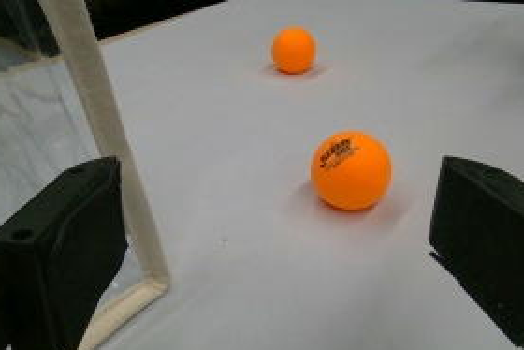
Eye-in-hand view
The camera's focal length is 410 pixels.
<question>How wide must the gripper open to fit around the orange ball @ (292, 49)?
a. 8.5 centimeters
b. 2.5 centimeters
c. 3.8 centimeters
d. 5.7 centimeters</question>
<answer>c. 3.8 centimeters</answer>
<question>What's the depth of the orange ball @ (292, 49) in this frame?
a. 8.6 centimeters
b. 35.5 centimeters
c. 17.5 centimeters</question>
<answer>b. 35.5 centimeters</answer>
